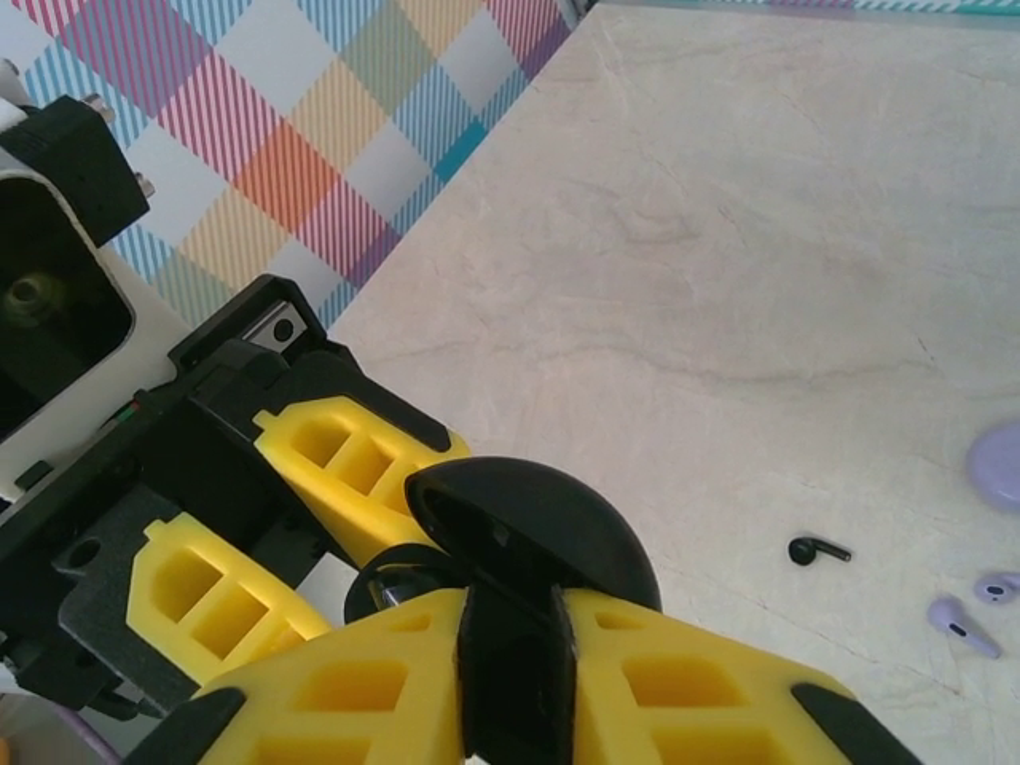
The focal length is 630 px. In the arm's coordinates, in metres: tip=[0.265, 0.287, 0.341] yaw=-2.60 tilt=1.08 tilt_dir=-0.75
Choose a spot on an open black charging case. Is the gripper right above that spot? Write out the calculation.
Open black charging case: at (534, 517)
Where the gripper would land: (524, 625)
Error right in the picture: about 0.007 m
Error up in the picture: about 0.012 m
Picture right, in the arm's axes = (cos(yaw), sin(yaw)) = (cos(-2.60), sin(-2.60)) = (-0.857, -0.516)
Picture up, in the arm's axes = (-sin(yaw), cos(yaw)) = (0.516, -0.857)
Move = error right * picture right + error up * picture up = 0.007 * (-0.857, -0.516) + 0.012 * (0.516, -0.857) = (0.000, -0.014) m
Target = tip + move = (0.265, 0.287) + (0.000, -0.014) = (0.265, 0.273) m
Length of the move = sqrt(0.000^2 + (-0.014)^2) = 0.014 m
Lined up (within 0.02 m)? 0.014 < 0.02, so yes
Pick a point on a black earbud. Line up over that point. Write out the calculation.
Black earbud: at (813, 547)
Where the gripper would land: (524, 625)
Error right in the picture: about 0.037 m
Error up in the picture: about 0.093 m
Picture right, in the arm's axes = (cos(yaw), sin(yaw)) = (cos(-2.60), sin(-2.60)) = (-0.857, -0.516)
Picture up, in the arm's axes = (-sin(yaw), cos(yaw)) = (0.516, -0.857)
Move = error right * picture right + error up * picture up = 0.037 * (-0.857, -0.516) + 0.093 * (0.516, -0.857) = (0.016, -0.099) m
Target = tip + move = (0.265, 0.287) + (0.016, -0.099) = (0.281, 0.188) m
Length of the move = sqrt(0.016^2 + (-0.099)^2) = 0.100 m
Already lined up (within 0.02 m)? 0.100 >= 0.02, so no
